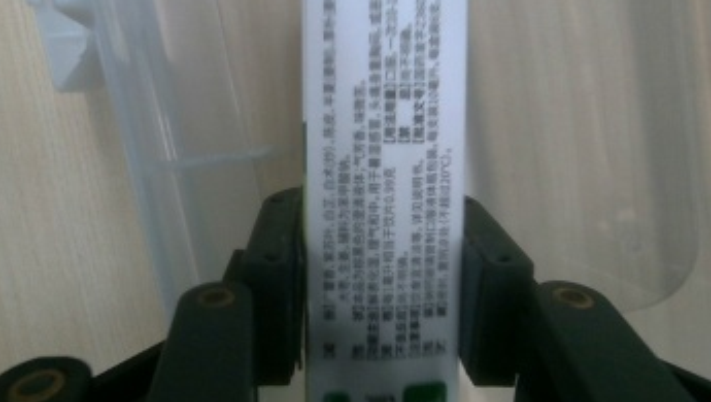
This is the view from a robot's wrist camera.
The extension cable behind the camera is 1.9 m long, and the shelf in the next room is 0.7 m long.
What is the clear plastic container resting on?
A light wood-grain surface.
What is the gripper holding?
It is holding a narrow white box covered in printed text.
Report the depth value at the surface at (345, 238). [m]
The camera's distance to the surface at (345, 238) comes out to 0.081 meters.
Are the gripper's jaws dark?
Yes, the gripper's jaws are dark.
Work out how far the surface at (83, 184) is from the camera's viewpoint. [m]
The z-distance from the camera to the surface at (83, 184) is 0.171 meters.
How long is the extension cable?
The extension cable is 1.9 m long.
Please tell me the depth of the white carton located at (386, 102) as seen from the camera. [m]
From the lens, the white carton located at (386, 102) is about 0.079 meters away.
